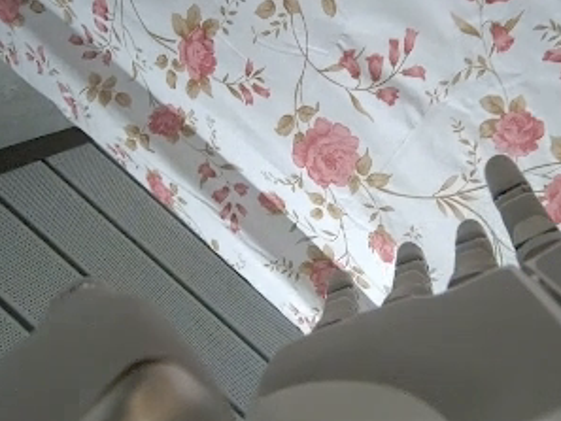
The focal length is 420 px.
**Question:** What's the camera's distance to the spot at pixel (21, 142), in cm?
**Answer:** The spot at pixel (21, 142) sits about 153.9cm away.

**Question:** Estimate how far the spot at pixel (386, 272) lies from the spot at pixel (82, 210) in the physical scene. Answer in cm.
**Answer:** Best guess: 124.2cm.

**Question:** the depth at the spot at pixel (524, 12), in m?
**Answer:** It's about 0.367m away.

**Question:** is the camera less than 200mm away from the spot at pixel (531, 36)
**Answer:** No.

